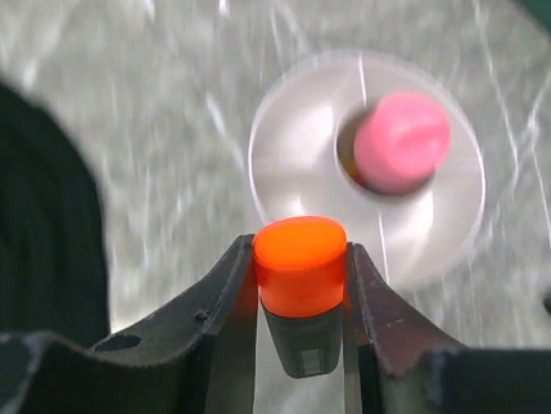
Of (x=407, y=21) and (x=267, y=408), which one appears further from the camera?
(x=407, y=21)

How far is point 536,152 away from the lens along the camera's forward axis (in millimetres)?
430

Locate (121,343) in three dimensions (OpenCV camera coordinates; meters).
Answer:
(-0.022, 0.020, 0.076)

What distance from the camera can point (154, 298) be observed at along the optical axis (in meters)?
0.351

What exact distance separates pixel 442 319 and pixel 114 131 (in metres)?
0.282

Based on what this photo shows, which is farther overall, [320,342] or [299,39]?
[299,39]

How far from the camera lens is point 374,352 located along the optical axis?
0.070m

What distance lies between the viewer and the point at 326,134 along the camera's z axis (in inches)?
11.99

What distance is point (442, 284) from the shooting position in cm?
38.4

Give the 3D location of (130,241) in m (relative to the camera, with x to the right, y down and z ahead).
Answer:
(-0.099, 0.023, 0.359)

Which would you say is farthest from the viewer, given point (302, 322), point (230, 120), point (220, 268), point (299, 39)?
point (299, 39)

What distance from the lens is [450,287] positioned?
0.385 metres

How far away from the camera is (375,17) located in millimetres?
441

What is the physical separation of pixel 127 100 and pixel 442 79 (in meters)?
0.266

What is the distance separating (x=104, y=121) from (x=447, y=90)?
285 millimetres

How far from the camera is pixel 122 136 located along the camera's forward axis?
377 millimetres

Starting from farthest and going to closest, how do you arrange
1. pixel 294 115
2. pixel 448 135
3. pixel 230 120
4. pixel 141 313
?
pixel 230 120 > pixel 141 313 > pixel 294 115 > pixel 448 135

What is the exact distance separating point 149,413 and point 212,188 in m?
0.326

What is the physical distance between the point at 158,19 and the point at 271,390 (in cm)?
29.4

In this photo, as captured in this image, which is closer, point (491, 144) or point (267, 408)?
point (267, 408)

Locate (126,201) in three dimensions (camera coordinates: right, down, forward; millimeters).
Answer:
(-104, -4, 365)

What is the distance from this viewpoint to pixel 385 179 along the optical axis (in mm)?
251

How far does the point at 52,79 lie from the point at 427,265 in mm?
297
